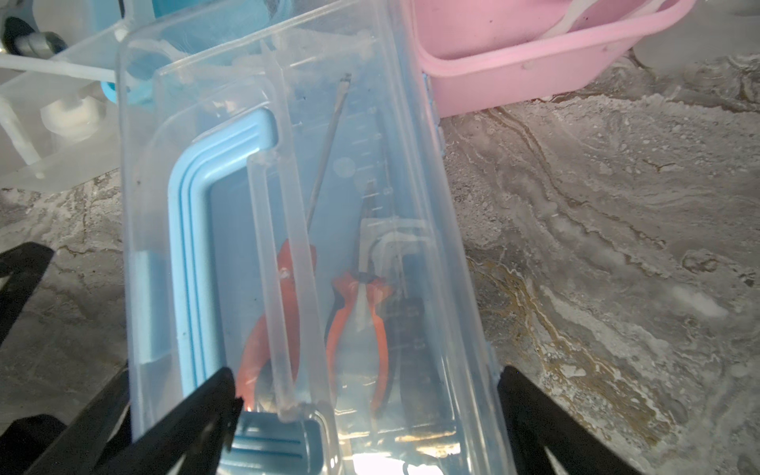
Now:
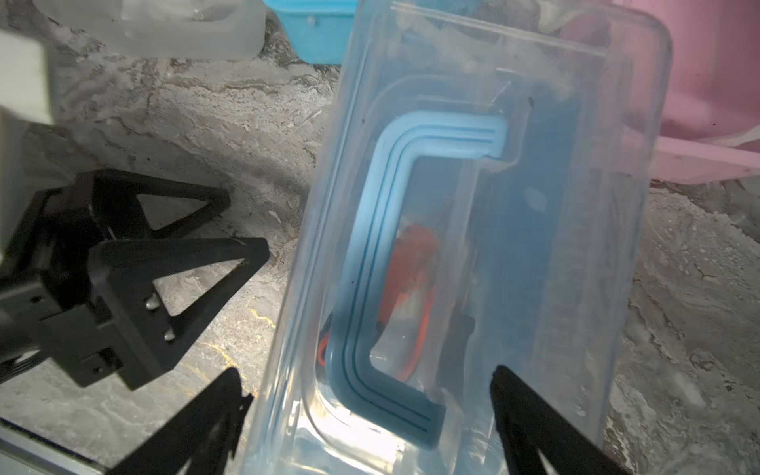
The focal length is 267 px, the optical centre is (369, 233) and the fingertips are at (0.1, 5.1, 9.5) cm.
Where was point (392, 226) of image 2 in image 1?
[203, 261]
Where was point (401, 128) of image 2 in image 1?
[181, 169]
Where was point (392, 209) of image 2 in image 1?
[198, 245]
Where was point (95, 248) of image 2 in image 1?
out of view
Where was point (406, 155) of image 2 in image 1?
[193, 190]
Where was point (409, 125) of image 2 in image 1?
[186, 163]
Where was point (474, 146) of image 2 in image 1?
[246, 149]
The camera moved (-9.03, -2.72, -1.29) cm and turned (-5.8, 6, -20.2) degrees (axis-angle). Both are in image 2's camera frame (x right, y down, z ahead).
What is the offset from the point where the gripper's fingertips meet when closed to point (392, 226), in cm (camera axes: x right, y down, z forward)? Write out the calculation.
Same point in image 1: (203, 261)
Lens distortion: small
Corrected for the turn = (203, 261) rotated by (5.8, -6, 20.2) degrees = (166, 167)
Shift in x = 166 − 392 = -226 px
Pixels from centre = 166 − 369 = -203 px
Depth = (focal length × move right − pixels from centre × move ahead) / shift = (267 × (-9.03) − (-203) × (-1.29)) / (-226) = (-2411.01 − 261.87) / (-226) = -2672.88 / (-226) = 11.8 cm
Right of the camera = (x − centre x) × depth / focal length = (392 − 369) × 11.8 / 267 = 1.0 cm
Down from the camera = (y − centre y) × depth / focal length = (226 − 233) × 11.8 / 267 = -0.3 cm
From the fingertips = (right, down, depth) − fingertips = (1.0, -0.3, 11.8) − (0.1, 5.1, 9.5) = (0.9, -5.4, 2.3) cm
If I closed now, would that point be between the fingertips? no
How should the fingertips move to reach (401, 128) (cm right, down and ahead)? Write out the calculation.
Same point in image 1: (181, 169)
Lens distortion: small
Corrected for the turn = (181, 169) rotated by (5.8, -6, 20.2) degrees = (171, 58)
Shift in x = 171 − 401 = -230 px
Pixels from centre = 171 − 369 = -198 px
Depth = (focal length × move right − pixels from centre × move ahead) / shift = (267 × (-9.03) − (-198) × (-1.29)) / (-230) = (-2411.01 − 255.42) / (-230) = -2666.43 / (-230) = 11.6 cm
Right of the camera ≈ 1.4 cm
Down from the camera ≈ -4.3 cm
From the fingertips = (right, down, depth) − fingertips = (1.4, -4.3, 11.6) − (0.1, 5.1, 9.5) = (1.3, -9.4, 2.1) cm
If I closed now, would that point be between the fingertips? no
